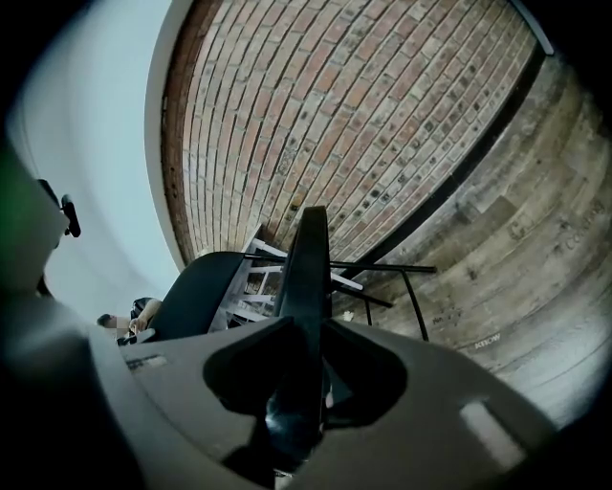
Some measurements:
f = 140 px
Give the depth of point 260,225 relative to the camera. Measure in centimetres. 76.8
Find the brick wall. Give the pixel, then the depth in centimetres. 335,125, 43.9 centimeters
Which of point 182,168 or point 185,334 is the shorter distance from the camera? point 185,334
